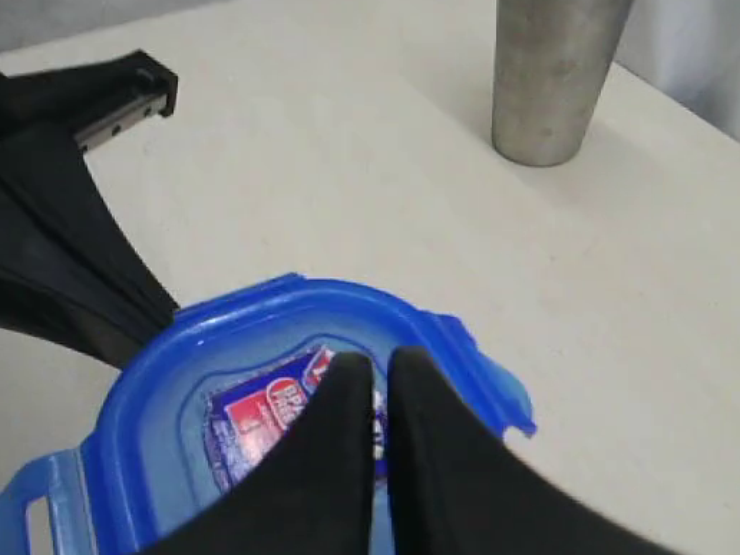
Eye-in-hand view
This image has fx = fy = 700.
Q1. distance from camera to the spot at [146, 108]?
A1. approximately 0.230 meters

Q2. Q: distance between the spot at [9, 268] and the spot at [19, 451]?
A2. approximately 0.206 meters

Q3. Can you see whether the spot at [415, 238] or the spot at [366, 86] is farther from the camera?
A3. the spot at [366, 86]

Q4. Estimate depth: the spot at [393, 131].
A4. approximately 0.526 meters

Q5. Determine whether the spot at [9, 268] or the spot at [19, 451] is closer to the camera.
A5. the spot at [9, 268]

Q6. I'd like to know the distance between the spot at [286, 255] and the spot at [415, 238].
A6. approximately 0.082 meters

Q7. Would the spot at [286, 255] be more than 0.3 meters from the camera in this shot?
A7. yep

